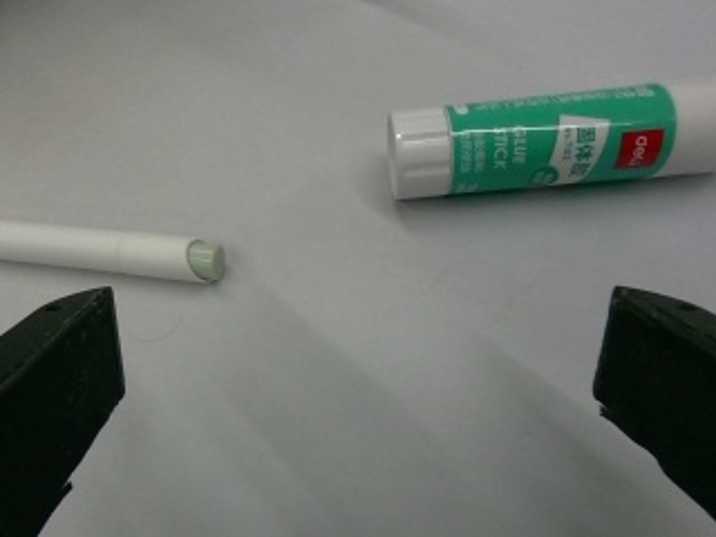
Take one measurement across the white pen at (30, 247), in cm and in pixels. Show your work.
Real size ≈ 1.1 cm
Opposite edges: (29, 261), (33, 224)
Apparent size = √((33 − 29)² + (261 − 224)²) = 37 px
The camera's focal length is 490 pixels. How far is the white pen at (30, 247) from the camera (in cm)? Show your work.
Depth = focal length × real size ÷ apparent size = 490 × 1.1 ÷ 37 = 14.6 cm
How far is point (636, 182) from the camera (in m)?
0.142
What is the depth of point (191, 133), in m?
0.172
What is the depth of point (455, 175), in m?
0.131
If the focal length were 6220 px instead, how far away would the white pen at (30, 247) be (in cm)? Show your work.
Depth = focal length × real size ÷ apparent size = 6220 × 1.1 ÷ 37 = 184.9 cm
